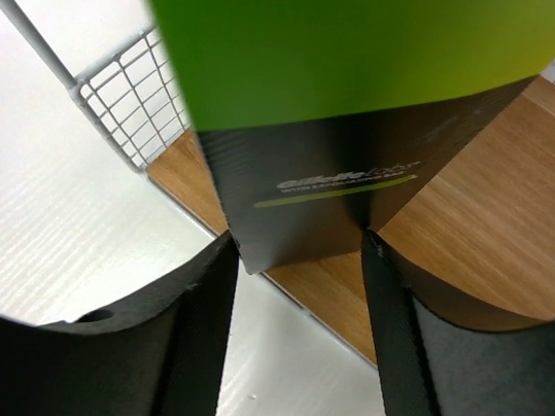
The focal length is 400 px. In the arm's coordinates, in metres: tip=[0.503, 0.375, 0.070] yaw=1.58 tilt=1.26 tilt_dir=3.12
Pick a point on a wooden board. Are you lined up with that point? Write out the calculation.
Wooden board: at (523, 222)
Where the gripper would land if it went straight down: (297, 243)
Gap right in the image: about 0.117 m
Gap up in the image: about 0.022 m
Image right, in the arm's axes = (cos(yaw), sin(yaw)) = (cos(1.58), sin(1.58)) = (-0.009, 1.000)
Image up, in the arm's axes = (-sin(yaw), cos(yaw)) = (-1.000, -0.009)
Move = gap right * image right + gap up * image up = 0.117 * (-0.009, 1.000) + 0.022 * (-1.000, -0.009) = (-0.023, 0.117) m
New position = tip + move = (0.503, 0.375) + (-0.023, 0.117) = (0.480, 0.492) m
Length of the move = sqrt((-0.023)^2 + 0.117^2) = 0.119 m
Lined up (within 0.02 m)? 0.119 >= 0.02, so no
